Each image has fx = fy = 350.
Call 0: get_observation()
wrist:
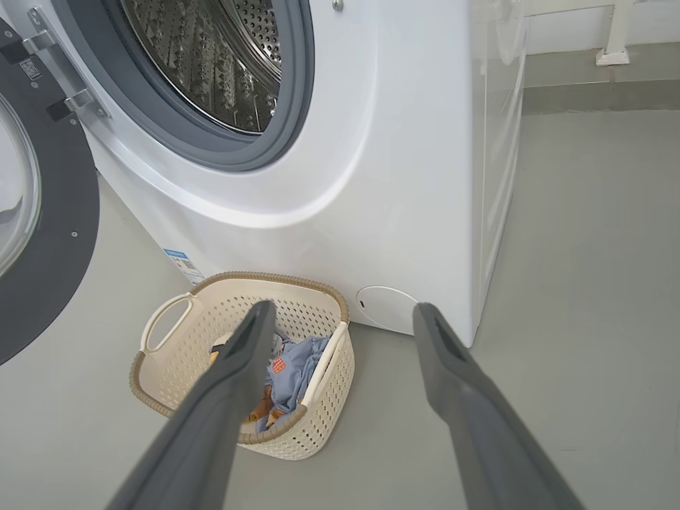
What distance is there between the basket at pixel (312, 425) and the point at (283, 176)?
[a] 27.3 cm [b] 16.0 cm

[a]

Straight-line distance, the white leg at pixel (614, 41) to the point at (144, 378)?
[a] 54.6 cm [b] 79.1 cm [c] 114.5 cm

[c]

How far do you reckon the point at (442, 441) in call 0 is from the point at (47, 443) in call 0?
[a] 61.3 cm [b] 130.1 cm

[a]

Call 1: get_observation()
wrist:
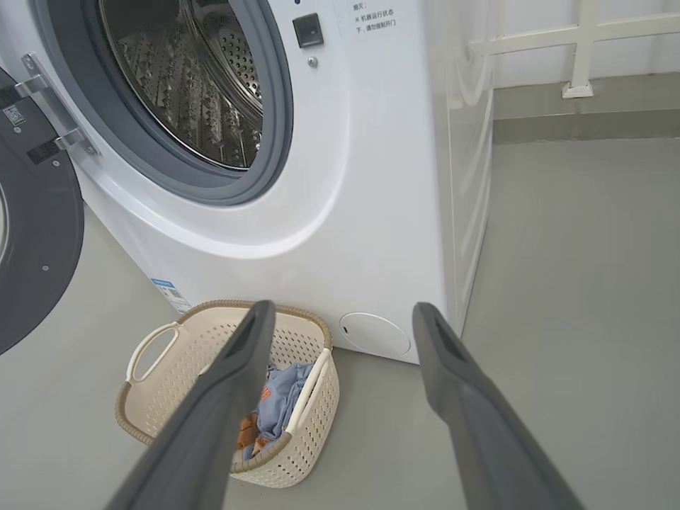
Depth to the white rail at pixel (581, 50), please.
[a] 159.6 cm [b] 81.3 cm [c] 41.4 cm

[b]

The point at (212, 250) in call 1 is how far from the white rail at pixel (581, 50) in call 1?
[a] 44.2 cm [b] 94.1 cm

[b]

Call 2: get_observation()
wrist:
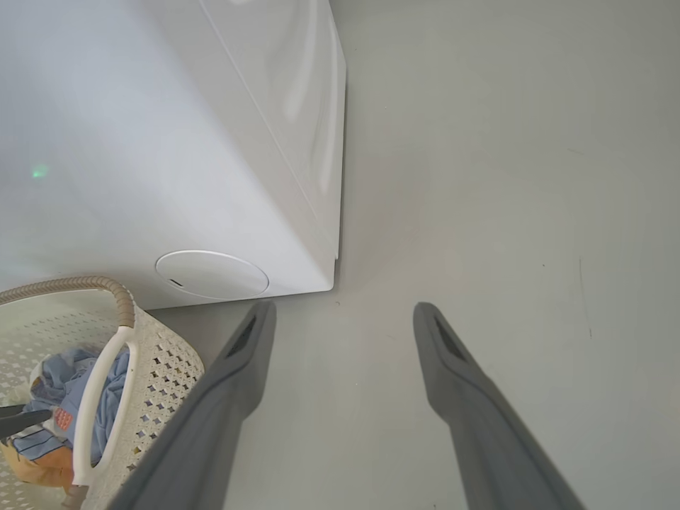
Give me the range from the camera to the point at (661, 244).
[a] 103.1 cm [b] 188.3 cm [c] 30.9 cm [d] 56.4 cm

[c]

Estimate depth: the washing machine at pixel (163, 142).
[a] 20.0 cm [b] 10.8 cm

[a]

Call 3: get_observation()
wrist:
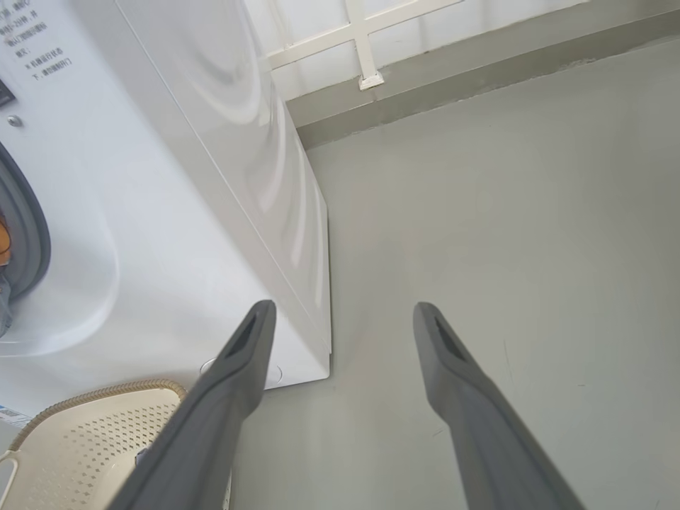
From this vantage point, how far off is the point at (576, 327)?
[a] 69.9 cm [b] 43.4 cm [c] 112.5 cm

[b]

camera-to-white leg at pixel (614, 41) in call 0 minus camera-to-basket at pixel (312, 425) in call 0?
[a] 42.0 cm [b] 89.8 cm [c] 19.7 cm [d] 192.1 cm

[a]

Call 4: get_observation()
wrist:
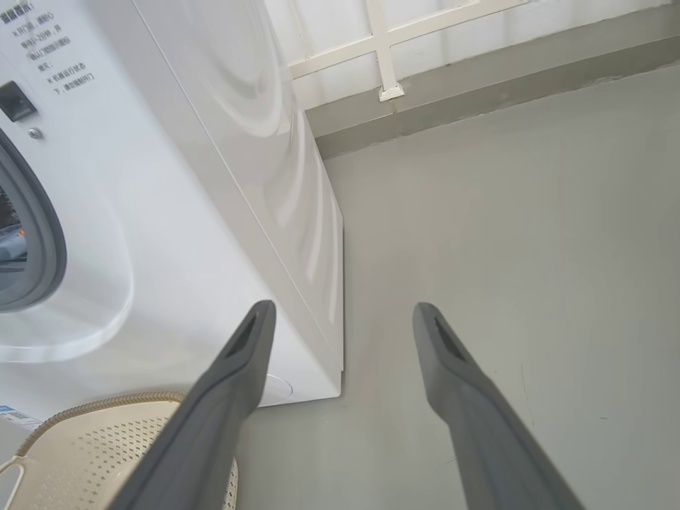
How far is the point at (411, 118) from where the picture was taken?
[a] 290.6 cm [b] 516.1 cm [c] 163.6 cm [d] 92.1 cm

[d]

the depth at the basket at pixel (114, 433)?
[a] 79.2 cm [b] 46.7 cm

[b]

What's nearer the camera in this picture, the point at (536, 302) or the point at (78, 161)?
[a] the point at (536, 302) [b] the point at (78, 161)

[b]

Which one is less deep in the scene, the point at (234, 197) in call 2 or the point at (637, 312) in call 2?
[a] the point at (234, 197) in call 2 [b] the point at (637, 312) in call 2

[a]

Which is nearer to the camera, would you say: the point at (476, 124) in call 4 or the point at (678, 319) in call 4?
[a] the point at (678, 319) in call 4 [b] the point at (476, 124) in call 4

[a]

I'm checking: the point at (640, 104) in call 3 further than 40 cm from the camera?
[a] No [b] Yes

[b]

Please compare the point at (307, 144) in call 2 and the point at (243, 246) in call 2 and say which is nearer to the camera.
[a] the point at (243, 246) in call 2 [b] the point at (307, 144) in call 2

[a]

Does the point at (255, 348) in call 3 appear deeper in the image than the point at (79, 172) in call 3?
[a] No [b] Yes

[a]

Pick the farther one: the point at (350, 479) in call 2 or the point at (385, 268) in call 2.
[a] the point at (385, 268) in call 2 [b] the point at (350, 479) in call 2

[a]

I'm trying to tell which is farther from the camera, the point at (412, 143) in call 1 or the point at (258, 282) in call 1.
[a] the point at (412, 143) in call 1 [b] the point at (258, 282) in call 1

[b]

